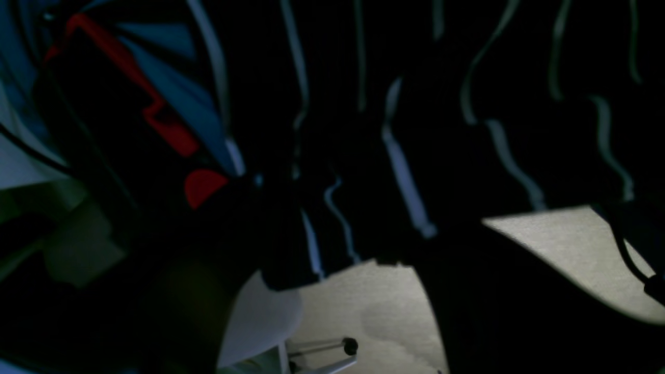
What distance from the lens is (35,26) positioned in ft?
0.307

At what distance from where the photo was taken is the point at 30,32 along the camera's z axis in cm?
9.4

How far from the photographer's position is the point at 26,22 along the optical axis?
94 mm

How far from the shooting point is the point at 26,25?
94mm

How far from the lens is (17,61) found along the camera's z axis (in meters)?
0.098
